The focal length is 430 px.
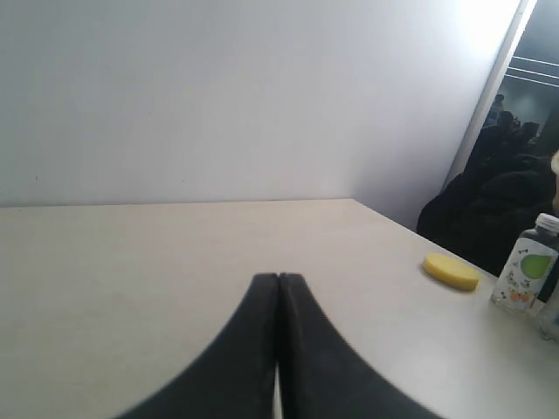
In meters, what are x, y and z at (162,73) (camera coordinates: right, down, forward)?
(-0.186, -0.187, 0.695)

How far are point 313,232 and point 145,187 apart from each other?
32.9cm

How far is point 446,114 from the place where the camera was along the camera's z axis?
1257mm

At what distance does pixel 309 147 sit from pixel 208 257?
42.6 centimetres

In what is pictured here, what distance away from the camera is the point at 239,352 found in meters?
0.08

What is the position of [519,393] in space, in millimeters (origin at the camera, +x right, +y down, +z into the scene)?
(295, 248, 529)

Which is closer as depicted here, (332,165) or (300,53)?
(300,53)

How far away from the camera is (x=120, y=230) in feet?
2.13

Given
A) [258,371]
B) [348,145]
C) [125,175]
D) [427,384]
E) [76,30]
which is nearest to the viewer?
[258,371]

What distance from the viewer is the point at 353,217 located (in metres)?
1.01

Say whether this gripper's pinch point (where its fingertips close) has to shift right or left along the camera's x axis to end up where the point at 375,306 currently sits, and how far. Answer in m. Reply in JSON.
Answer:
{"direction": "right", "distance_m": 0.142}

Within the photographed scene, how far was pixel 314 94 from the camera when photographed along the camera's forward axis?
91.4cm

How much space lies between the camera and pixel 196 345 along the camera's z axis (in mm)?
458

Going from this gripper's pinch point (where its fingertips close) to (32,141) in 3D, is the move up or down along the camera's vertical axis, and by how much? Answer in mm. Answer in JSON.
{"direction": "up", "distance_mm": 101}

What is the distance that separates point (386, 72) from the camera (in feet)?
3.34

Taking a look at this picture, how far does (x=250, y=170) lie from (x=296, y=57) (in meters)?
0.24

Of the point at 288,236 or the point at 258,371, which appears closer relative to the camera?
the point at 258,371

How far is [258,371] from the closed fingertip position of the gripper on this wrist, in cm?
4.8

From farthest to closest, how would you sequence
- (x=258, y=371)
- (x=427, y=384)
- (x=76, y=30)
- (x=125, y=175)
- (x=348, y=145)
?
(x=348, y=145)
(x=125, y=175)
(x=76, y=30)
(x=427, y=384)
(x=258, y=371)

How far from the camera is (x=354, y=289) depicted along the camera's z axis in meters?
0.67

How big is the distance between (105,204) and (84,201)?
34 millimetres

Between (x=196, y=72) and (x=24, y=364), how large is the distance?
505 millimetres

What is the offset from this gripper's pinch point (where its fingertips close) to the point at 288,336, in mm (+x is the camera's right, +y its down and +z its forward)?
(1, -2, -31)

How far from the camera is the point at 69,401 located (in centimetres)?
35.6

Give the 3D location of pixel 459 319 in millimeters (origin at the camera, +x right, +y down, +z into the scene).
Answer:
(282, 200, 673)

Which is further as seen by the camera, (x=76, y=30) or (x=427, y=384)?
(x=76, y=30)

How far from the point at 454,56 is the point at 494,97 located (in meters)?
0.26
